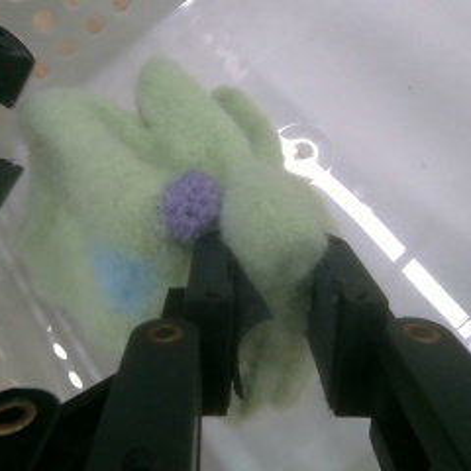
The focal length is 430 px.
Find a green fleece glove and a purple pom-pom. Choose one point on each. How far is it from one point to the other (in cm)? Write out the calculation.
Green fleece glove: at (185, 236), depth ≈ 9.0 cm
Purple pom-pom: at (191, 205), depth ≈ 8.9 cm
Gap across the image ≈ 0.7 cm
Depth gap = 9.0 - 8.9 = 0.1 cm
Distance = √(gap across the image² + depth gap²) = √(0.7² + 0.1²) = 0.7 cm
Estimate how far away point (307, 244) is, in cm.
8.5
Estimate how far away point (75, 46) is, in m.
0.184
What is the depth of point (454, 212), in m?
0.151
